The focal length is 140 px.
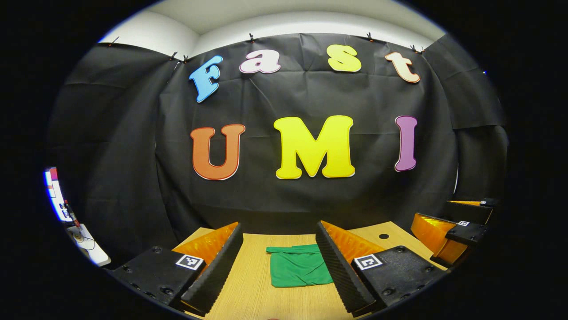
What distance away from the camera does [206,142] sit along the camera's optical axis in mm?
645

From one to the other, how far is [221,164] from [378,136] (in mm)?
782

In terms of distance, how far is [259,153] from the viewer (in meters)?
0.629

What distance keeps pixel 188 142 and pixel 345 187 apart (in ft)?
2.784

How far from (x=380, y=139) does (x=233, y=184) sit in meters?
0.757

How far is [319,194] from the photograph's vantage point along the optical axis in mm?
619

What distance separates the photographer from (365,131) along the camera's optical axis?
58.8 centimetres

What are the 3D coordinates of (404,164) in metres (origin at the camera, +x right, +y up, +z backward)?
(0.600, -0.014, -0.507)

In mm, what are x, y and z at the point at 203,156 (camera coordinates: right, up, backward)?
(-405, 32, -650)

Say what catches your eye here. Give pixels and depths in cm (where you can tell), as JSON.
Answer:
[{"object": "wooden table", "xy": [262, 293]}, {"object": "green shirt", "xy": [299, 266]}, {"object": "black cloth wall", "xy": [310, 200], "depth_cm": 62.3}]

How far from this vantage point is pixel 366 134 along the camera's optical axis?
0.589 m

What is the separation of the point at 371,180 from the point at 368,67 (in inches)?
28.72

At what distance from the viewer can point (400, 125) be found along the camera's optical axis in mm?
498

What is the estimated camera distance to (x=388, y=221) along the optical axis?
23.04 inches

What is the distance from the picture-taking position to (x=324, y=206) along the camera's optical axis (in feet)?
2.039
